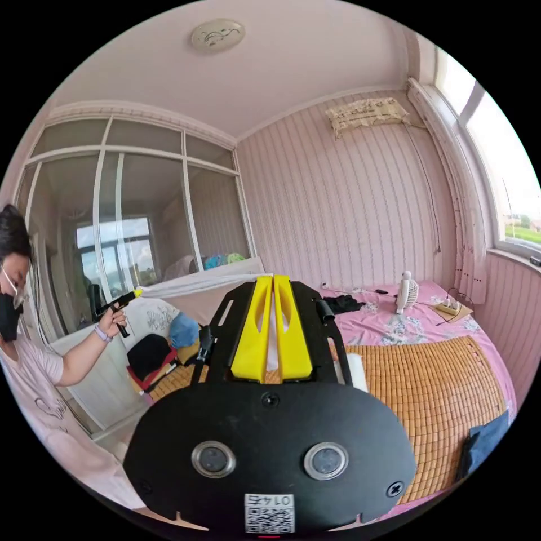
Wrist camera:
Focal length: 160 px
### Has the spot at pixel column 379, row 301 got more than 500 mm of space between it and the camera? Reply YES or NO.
YES

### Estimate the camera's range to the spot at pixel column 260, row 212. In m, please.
Roughly 2.241 m

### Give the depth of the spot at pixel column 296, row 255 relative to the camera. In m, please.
Roughly 2.180 m

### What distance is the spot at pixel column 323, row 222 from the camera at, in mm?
Roughly 1865 mm

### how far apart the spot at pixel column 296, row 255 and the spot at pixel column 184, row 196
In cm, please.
Roughly 159.7 cm

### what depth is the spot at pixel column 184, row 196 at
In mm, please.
Roughly 1469 mm

